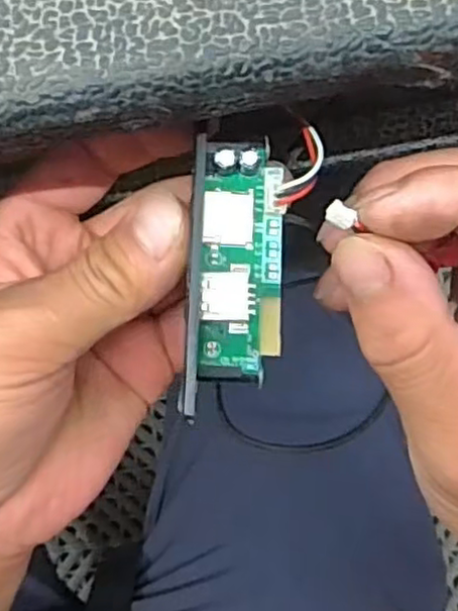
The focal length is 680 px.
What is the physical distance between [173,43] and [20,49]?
0.033 meters

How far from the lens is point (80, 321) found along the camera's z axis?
0.180 m

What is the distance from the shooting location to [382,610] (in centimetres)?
43.0

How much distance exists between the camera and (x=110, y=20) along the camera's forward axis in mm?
141

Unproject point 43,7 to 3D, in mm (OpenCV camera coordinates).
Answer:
(-40, -65, 141)

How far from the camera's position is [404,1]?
14.1 cm

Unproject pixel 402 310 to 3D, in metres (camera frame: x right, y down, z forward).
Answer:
(0.043, 0.001, 0.170)

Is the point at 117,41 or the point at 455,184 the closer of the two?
the point at 117,41

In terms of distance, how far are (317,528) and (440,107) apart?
28.6 cm

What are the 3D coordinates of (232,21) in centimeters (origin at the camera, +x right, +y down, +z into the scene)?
(0.1, -6.1, 14.1)

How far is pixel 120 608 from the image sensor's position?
448mm

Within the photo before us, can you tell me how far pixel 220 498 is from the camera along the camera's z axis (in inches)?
17.68

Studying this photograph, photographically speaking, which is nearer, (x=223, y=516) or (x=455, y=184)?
(x=455, y=184)

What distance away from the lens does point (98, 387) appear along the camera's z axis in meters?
0.219

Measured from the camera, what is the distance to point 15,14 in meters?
0.141

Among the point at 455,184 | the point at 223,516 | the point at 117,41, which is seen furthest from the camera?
the point at 223,516

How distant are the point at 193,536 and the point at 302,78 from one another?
368mm

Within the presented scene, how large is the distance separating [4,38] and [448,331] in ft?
0.411

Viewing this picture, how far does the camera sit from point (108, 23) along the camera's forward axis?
14.1cm

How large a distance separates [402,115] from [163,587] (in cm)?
34.1

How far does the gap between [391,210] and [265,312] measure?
0.043m

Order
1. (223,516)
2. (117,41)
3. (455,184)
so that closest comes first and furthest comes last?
(117,41), (455,184), (223,516)
